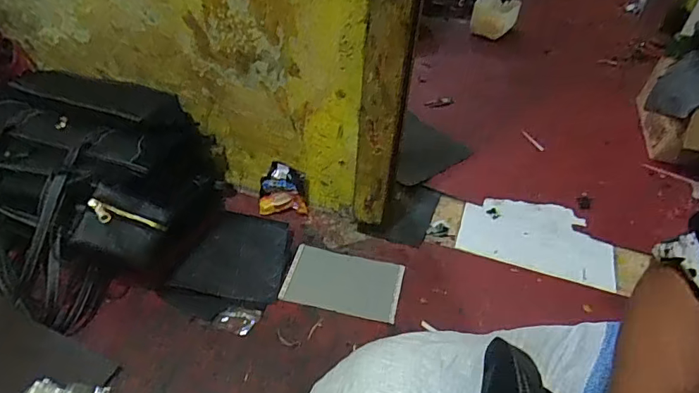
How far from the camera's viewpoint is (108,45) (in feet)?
3.07

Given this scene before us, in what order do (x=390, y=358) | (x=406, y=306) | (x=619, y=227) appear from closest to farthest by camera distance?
1. (x=390, y=358)
2. (x=406, y=306)
3. (x=619, y=227)

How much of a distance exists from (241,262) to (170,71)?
0.40 metres

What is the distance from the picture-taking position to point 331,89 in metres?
0.83

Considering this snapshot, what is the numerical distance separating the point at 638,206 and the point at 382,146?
73.1 cm

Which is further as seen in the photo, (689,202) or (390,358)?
(689,202)

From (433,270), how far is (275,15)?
54.0 cm

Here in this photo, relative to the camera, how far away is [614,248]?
1.00 m

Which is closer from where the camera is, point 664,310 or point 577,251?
point 664,310

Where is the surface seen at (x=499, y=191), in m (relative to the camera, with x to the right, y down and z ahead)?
(0.373, -0.011, 1.183)

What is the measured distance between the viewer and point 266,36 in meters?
0.81

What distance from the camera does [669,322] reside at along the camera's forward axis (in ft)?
1.26

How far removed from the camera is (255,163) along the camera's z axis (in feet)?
3.33

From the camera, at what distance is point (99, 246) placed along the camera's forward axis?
2.368 feet

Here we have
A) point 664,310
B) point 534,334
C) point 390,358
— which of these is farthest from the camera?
point 534,334

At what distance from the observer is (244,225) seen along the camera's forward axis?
92.0 centimetres

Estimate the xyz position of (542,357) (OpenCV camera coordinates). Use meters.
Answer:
(0.234, 0.195, 0.577)

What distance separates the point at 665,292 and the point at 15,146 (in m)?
0.95

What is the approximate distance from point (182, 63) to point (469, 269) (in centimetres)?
67.9

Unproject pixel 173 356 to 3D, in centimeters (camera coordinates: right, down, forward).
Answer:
(-27.6, 25.1, 74.9)

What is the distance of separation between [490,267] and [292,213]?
419 millimetres

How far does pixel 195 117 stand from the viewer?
3.216ft

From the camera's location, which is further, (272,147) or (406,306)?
(272,147)
